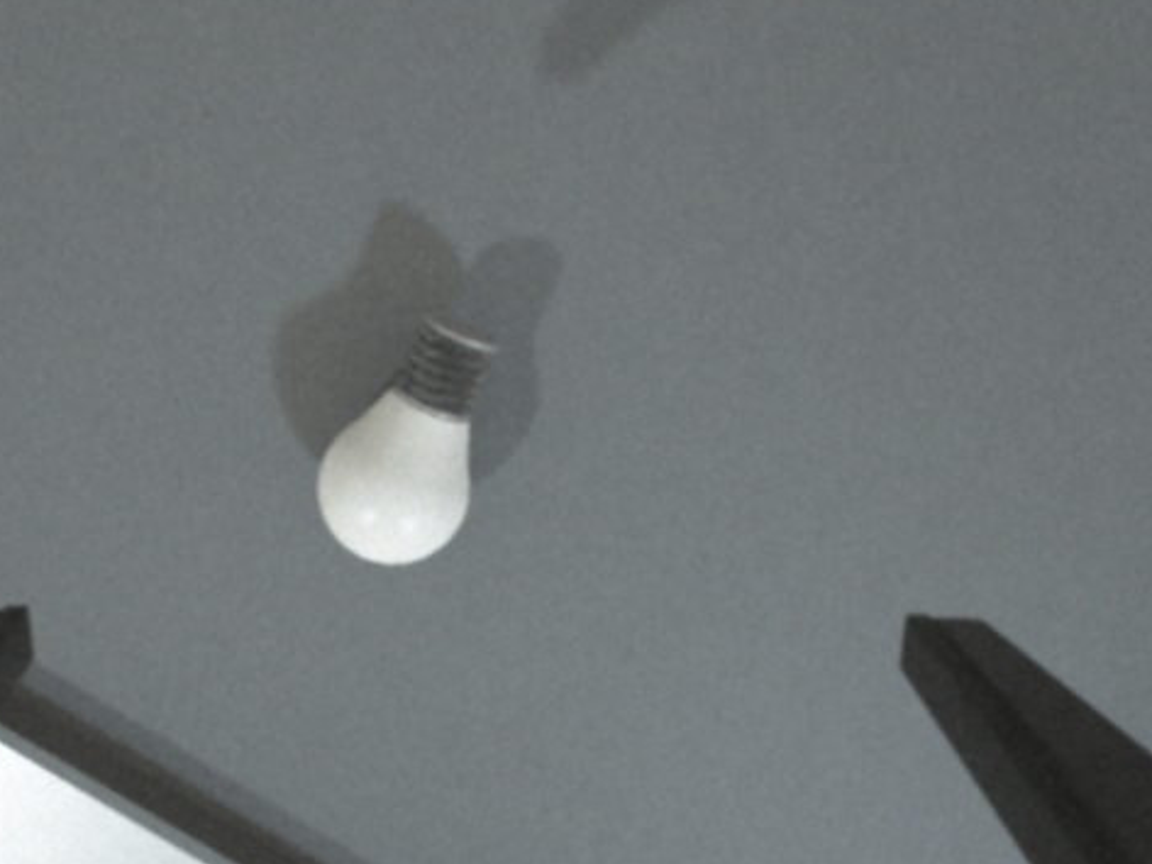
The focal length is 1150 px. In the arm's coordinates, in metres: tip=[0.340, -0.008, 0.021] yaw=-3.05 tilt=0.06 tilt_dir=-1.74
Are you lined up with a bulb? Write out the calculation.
Bulb: at (411, 450)
Going straight down, the gripper lands at: (459, 437)
Offset right in the image ≈ -0.007 m
Offset up in the image ≈ 0.000 m
Image right, in the arm's axes = (cos(yaw), sin(yaw)) = (cos(-3.05), sin(-3.05)) = (-0.996, -0.091)
Image up, in the arm's axes = (-sin(yaw), cos(yaw)) = (0.091, -0.996)
Move = offset right · image right + offset up · image up = -0.007 · (-0.996, -0.091) + 0.000 · (0.091, -0.996) = (0.007, 0.001) m
Goal = tip + move = (0.340, -0.008) + (0.007, 0.001) = (0.347, -0.007) m
Length of the move = √(0.007² + 0.001²) = 0.007 m
Lined up (within 0.02 m)? 0.007 < 0.02, so yes
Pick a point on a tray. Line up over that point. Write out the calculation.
Tray: at (574, 125)
Going straight down, the gripper lands at: (459, 437)
Offset right in the image ≈ 0.020 m
Offset up in the image ≈ 0.050 m
Image right, in the arm's axes = (cos(yaw), sin(yaw)) = (cos(-3.05), sin(-3.05)) = (-0.996, -0.091)
Image up, in the arm's axes = (-sin(yaw), cos(yaw)) = (0.091, -0.996)
Move = offset right · image right + offset up · image up = 0.020 · (-0.996, -0.091) + 0.050 · (0.091, -0.996) = (-0.015, -0.052) m
Goal = tip + move = (0.340, -0.008) + (-0.015, -0.052) = (0.325, -0.060) m
Length of the move = √((-0.015)² + (-0.052)²) = 0.054 m
Lined up to begin with (within 0.02 m)? 0.054 ≥ 0.02, so no
